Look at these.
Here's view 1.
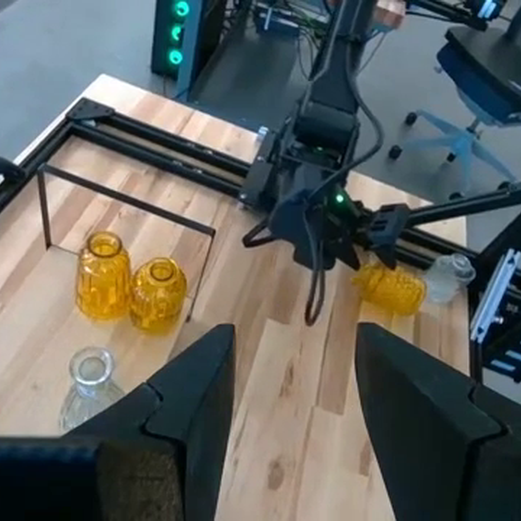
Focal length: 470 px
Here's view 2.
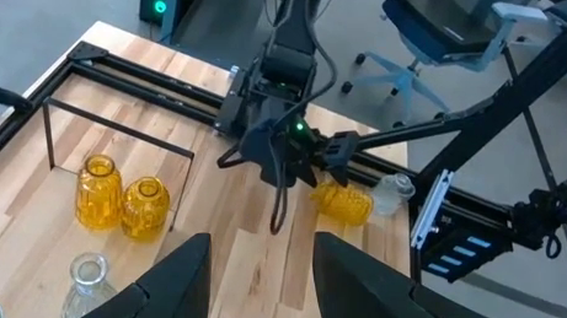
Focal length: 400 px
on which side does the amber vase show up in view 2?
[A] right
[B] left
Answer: [B] left
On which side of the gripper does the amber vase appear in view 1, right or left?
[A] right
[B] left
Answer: [B] left
